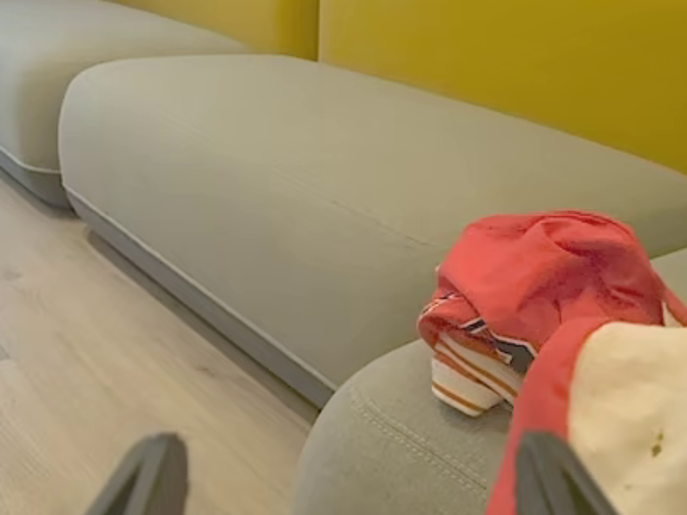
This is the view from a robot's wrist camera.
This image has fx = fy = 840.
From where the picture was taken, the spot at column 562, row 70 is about 139.9 cm away.
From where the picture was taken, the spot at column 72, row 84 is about 164.4 cm away.
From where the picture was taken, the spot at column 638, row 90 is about 128.5 cm away.
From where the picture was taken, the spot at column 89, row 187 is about 158.3 cm away.
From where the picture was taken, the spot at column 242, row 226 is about 115.4 cm away.
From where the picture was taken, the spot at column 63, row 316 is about 141.1 cm away.
